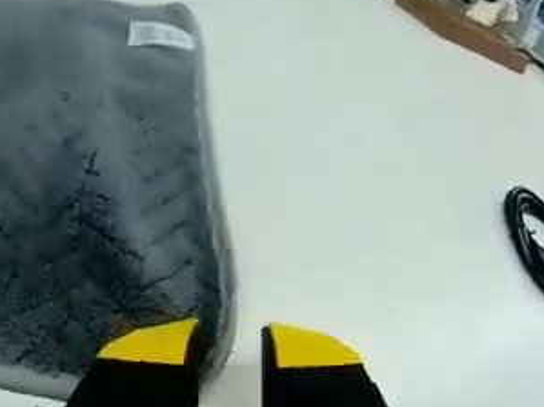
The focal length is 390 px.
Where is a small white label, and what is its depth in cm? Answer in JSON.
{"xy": [144, 31], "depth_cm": 30.5}
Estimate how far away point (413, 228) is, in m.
0.204
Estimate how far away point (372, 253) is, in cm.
18.1
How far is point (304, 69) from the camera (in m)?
0.338
